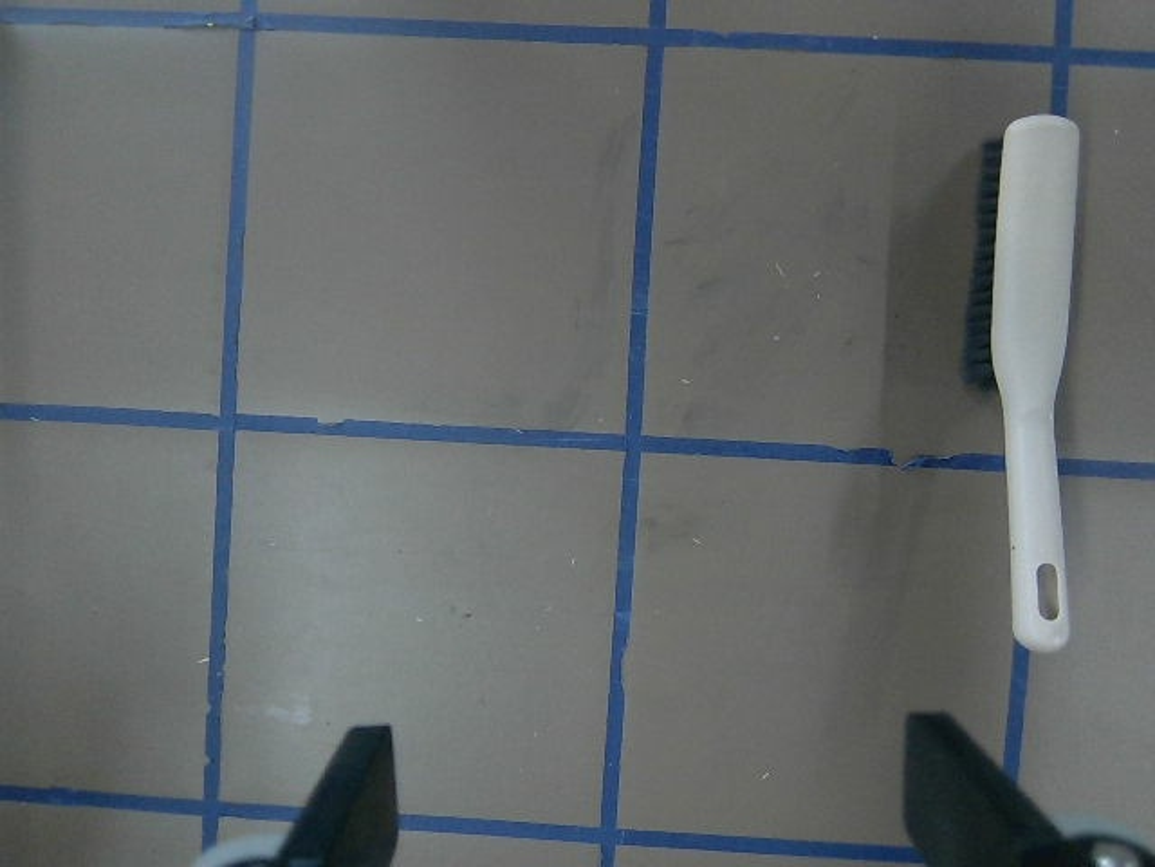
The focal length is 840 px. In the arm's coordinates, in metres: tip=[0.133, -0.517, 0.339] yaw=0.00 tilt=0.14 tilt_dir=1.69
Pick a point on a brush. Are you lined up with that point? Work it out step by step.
Brush: pixel (1020, 284)
Spot straight below the gripper: (617, 550)
Offset right in the image ≈ 0.212 m
Offset up in the image ≈ 0.141 m
Image right, in the arm's axes = (cos(yaw), sin(yaw)) = (cos(0.00), sin(0.00)) = (1.000, 0.000)
Image up, in the arm's axes = (-sin(yaw), cos(yaw)) = (0.000, 1.000)
Move = offset right × image right + offset up × image up = 0.212 × (1.000, 0.000) + 0.141 × (0.000, 1.000) = (0.212, 0.141) m
Goal = tip + move = (0.133, -0.517) + (0.212, 0.141) = (0.345, -0.376) m
Length of the move = √(0.212² + 0.141²) = 0.255 m
Lined up (within 0.02 m)? 0.255 ≥ 0.02, so no
